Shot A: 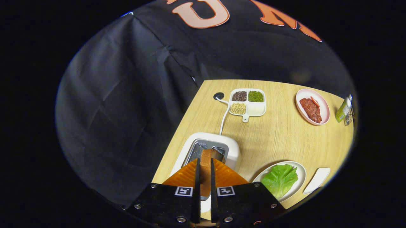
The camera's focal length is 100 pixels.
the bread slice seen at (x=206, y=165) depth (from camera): 12.0 cm
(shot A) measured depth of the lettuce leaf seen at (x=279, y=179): 19.4 cm
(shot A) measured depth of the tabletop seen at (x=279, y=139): 29.5 cm
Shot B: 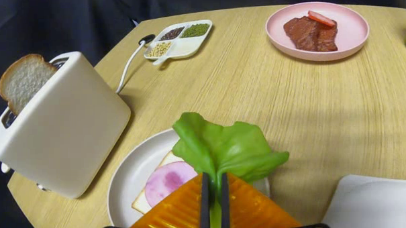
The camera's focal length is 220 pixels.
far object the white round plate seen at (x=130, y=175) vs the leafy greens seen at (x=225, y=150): the white round plate
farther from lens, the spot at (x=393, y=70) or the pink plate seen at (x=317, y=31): the pink plate seen at (x=317, y=31)
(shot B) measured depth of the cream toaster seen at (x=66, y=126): 26.3 cm
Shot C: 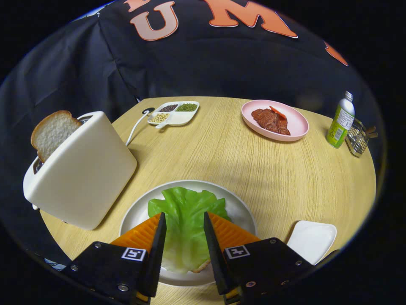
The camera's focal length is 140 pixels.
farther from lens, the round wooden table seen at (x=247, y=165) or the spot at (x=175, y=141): the spot at (x=175, y=141)
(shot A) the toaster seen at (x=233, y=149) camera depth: 18.3 cm
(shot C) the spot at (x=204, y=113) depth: 44.5 cm
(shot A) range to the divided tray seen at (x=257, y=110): 37.8 cm
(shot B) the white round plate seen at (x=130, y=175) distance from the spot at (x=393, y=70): 44.0 cm
